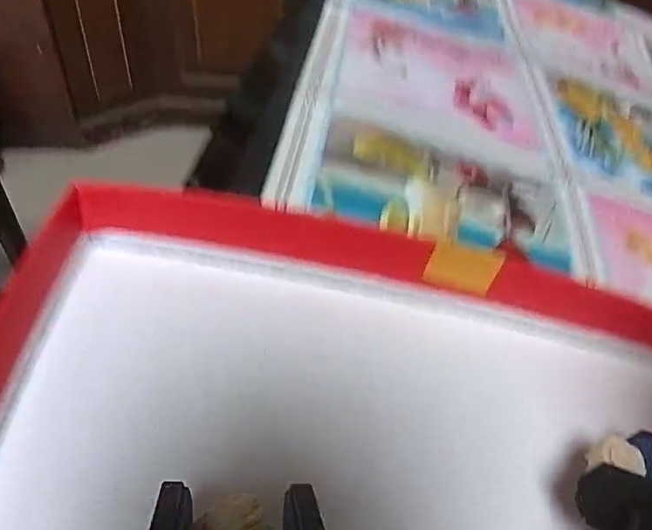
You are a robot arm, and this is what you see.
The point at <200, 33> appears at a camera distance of 51.3 in.
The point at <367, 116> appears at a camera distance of 10.7 in.
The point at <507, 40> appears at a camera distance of 15.4 in.
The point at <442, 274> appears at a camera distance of 7.1 in.
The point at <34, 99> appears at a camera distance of 50.9 in.
